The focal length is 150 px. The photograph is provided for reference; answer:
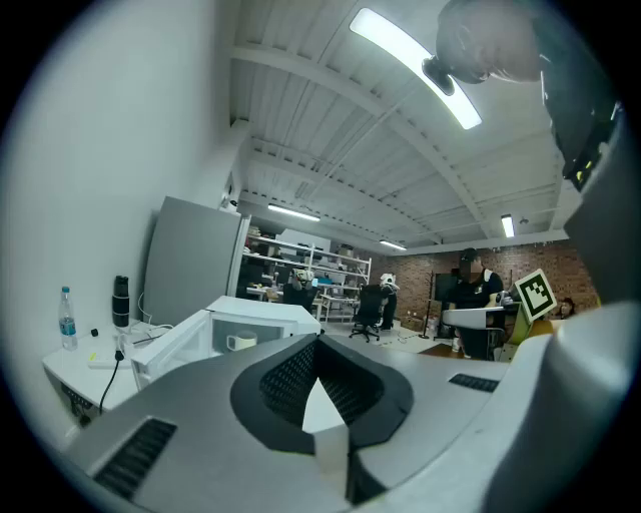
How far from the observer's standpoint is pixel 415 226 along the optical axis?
345.2 centimetres

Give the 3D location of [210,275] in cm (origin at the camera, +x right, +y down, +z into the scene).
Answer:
(-63.4, 10.8, 76.0)

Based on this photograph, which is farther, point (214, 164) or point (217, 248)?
point (214, 164)

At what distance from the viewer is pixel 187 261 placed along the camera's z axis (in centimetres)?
69.1

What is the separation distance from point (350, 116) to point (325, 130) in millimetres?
367

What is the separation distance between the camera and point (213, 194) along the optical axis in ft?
4.156

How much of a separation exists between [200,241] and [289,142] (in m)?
1.867

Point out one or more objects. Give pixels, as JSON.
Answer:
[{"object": "microwave", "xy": [254, 326]}, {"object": "cup", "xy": [240, 343]}]

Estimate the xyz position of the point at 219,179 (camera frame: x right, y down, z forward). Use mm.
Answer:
(-1036, -788, 1292)

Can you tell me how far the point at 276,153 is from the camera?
2040mm

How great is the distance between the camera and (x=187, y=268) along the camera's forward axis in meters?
0.689

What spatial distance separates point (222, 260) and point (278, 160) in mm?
2029

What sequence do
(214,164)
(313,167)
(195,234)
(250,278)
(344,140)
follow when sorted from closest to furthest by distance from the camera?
(195,234) < (214,164) < (344,140) < (313,167) < (250,278)

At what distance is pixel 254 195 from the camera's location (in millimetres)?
3432

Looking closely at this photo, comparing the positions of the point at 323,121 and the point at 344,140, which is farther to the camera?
the point at 344,140

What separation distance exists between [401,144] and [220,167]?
2.111m

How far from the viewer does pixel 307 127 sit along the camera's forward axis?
5.016 ft

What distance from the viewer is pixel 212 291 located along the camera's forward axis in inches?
29.95
